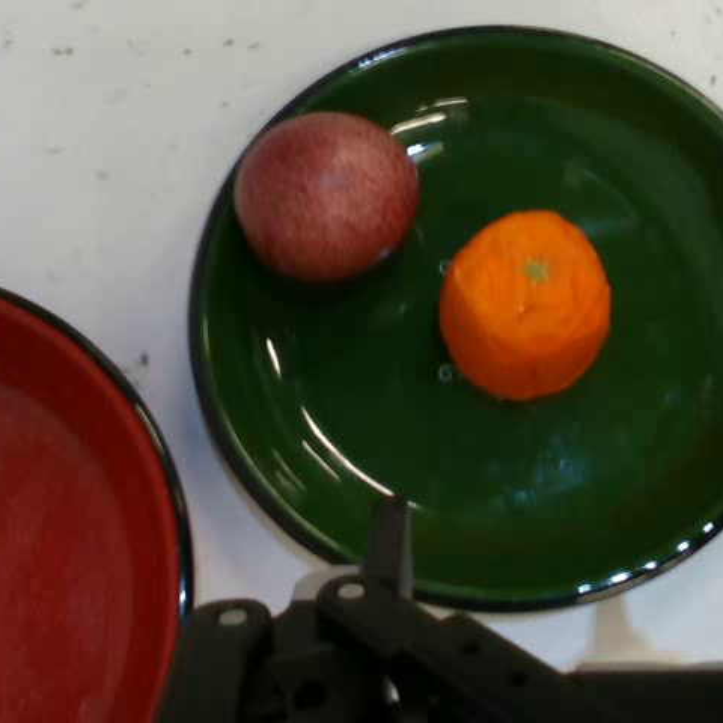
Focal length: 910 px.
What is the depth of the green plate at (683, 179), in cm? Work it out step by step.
Real size ≈ 20.7 cm
Edge pixels: (415, 529), (614, 48)
Size in pixels = √((614 − 415)² + (529 − 48)²) = 521 px
Depth = focal length × real size ÷ size in pixels = 910 × 20.7 ÷ 521 = 36.2 cm
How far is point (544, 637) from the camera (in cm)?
32.7
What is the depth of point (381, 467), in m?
0.345
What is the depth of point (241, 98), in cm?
39.8
